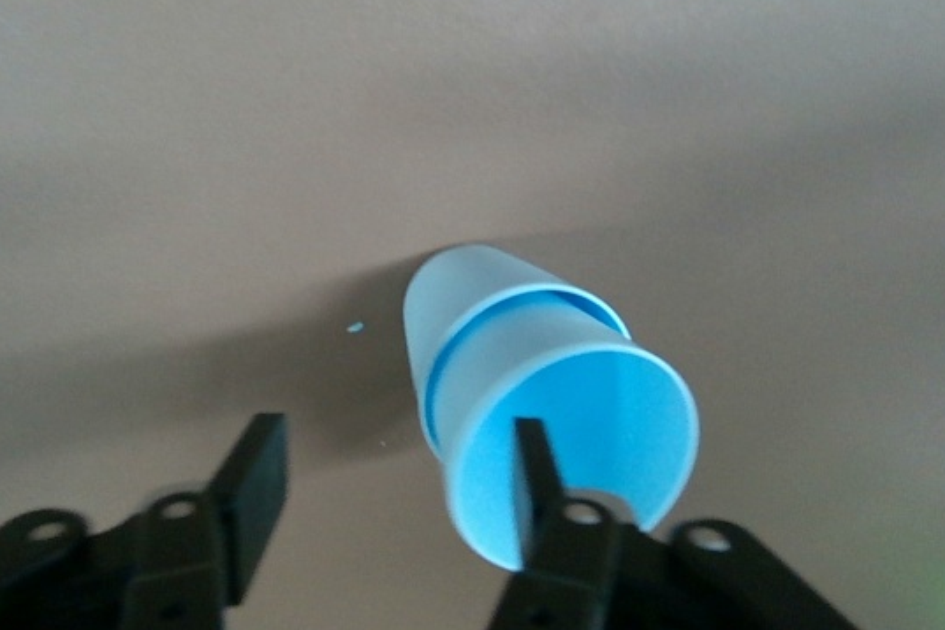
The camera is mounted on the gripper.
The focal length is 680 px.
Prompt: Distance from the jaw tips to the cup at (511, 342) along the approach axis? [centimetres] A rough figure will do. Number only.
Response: 4

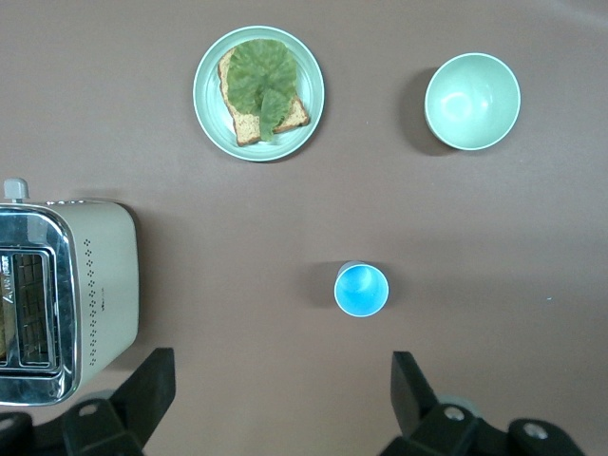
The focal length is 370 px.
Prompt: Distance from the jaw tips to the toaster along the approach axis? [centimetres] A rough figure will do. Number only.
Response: 27

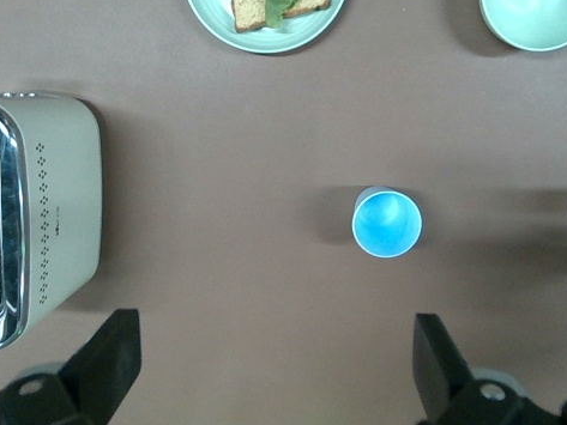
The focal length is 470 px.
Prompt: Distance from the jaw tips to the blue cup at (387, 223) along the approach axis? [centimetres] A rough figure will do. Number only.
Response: 42

